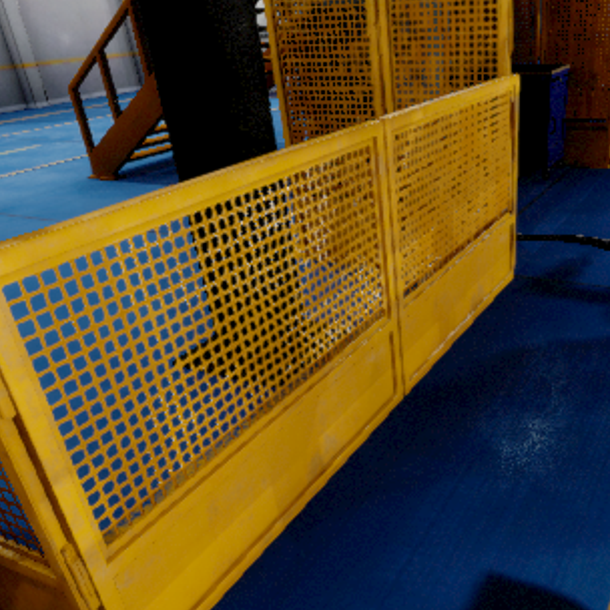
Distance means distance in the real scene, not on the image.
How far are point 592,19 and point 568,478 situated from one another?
6.72 m

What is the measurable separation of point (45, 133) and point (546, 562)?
48.7ft

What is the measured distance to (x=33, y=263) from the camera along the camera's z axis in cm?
176

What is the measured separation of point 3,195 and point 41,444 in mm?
8744

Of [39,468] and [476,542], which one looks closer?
[39,468]

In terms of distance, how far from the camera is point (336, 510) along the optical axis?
2826 mm

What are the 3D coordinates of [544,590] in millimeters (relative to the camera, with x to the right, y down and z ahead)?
(906, 1086, 2200)

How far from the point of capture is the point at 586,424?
3104 millimetres

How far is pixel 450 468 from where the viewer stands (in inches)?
117

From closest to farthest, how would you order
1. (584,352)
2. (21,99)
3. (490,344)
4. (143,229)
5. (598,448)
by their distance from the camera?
(143,229) < (598,448) < (584,352) < (490,344) < (21,99)

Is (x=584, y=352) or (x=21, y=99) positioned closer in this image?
(x=584, y=352)

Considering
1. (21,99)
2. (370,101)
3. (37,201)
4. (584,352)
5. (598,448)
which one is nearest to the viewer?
(598,448)

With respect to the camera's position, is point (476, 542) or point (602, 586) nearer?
point (602, 586)

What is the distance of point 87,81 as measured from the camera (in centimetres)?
2133

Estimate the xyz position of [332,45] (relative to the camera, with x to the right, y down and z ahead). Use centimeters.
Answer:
(27, -193, 519)

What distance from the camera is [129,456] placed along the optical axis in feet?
11.5

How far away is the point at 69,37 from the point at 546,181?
17.1 metres

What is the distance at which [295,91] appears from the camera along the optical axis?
5.84 metres

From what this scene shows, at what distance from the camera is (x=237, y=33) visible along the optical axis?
3.64 metres

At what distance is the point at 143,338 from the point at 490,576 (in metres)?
1.54

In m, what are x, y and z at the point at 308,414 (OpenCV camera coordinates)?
(0.03, 0.50, 2.87)

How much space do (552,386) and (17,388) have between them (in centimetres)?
276

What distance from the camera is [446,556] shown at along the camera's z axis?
8.04ft
